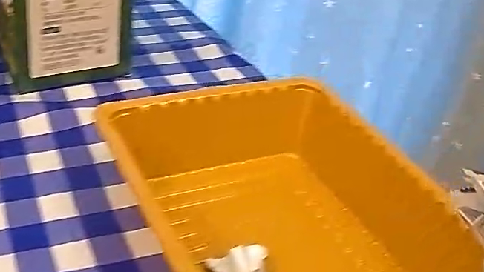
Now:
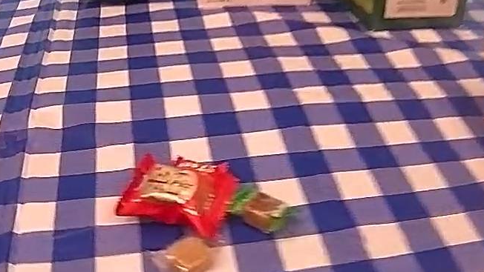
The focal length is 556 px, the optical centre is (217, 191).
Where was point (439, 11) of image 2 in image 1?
[98, 62]
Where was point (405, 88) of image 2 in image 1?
[20, 162]
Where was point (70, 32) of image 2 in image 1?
out of view
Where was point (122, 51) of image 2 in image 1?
out of view
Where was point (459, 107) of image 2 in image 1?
[75, 179]
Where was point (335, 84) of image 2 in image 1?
out of view
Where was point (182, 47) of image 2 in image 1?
out of view
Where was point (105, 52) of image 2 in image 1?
out of view
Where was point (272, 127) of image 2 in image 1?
out of view
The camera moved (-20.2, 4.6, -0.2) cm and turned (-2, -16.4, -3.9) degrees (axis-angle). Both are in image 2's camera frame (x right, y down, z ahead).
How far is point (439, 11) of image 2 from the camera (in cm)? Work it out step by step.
Same point in image 1: (98, 62)
Lens distortion: too large to triangulate
Depth by eye ≈ 56.3 cm
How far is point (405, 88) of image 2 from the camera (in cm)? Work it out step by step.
Same point in image 1: (20, 162)
Lens distortion: too large to triangulate
Depth by eye ≈ 47.9 cm
